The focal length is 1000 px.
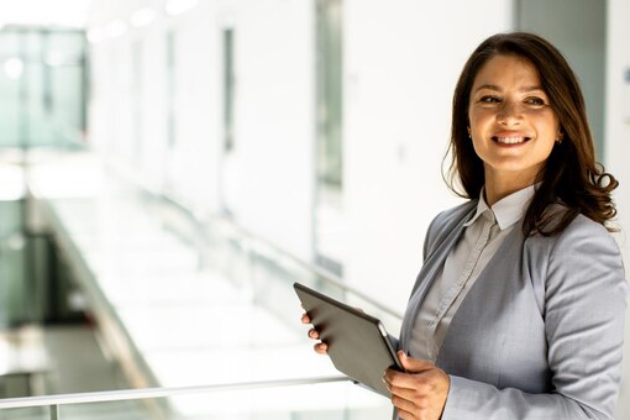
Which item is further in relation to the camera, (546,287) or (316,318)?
(316,318)

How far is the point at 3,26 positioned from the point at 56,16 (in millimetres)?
2421

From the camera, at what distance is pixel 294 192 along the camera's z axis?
12.3 metres

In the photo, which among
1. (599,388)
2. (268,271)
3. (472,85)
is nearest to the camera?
(599,388)

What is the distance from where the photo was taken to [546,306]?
1899 millimetres

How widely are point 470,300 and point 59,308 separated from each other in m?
35.0

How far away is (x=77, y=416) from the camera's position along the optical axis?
3368mm

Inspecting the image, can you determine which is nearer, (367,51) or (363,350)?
(363,350)

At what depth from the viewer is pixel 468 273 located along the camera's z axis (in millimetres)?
2096

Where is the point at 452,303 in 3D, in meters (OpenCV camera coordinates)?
(0.29, 0.20, 2.09)

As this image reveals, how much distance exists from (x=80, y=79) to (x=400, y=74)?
33.7m

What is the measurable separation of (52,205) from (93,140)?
1624 centimetres

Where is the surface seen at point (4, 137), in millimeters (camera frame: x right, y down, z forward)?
(-12909, -3003, 41494)

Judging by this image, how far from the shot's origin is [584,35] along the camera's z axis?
20.4 feet

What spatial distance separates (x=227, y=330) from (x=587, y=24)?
5357 mm

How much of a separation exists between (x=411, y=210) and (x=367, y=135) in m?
1.27

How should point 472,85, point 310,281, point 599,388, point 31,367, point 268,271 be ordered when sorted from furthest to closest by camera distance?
point 31,367
point 268,271
point 310,281
point 472,85
point 599,388

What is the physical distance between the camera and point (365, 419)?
147 inches

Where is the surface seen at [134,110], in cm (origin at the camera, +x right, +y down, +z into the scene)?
(-505, -277, 2784)

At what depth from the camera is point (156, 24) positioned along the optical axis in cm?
2279

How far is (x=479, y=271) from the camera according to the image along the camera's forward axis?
210 centimetres

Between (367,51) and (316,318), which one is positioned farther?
(367,51)

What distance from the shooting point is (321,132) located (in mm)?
11345
